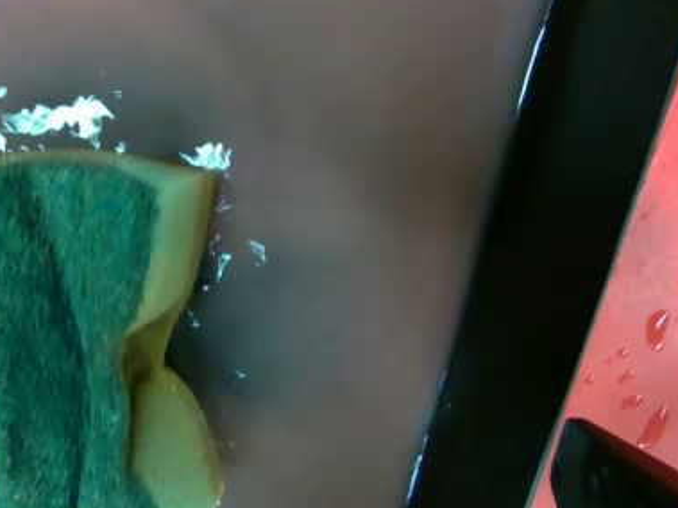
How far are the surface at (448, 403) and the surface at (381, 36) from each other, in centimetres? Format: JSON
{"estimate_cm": 9.5}
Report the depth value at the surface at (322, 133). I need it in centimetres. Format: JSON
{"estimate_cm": 13.7}
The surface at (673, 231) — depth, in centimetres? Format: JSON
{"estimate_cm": 16.0}
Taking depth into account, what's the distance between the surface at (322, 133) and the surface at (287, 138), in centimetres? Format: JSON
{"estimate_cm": 0.9}
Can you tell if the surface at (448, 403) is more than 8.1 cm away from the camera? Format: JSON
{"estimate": true}
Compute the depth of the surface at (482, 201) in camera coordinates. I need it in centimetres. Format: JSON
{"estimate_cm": 14.7}
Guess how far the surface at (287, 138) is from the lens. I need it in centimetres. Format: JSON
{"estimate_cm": 13.6}
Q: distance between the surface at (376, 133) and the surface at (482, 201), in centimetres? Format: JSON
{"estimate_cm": 3.1}
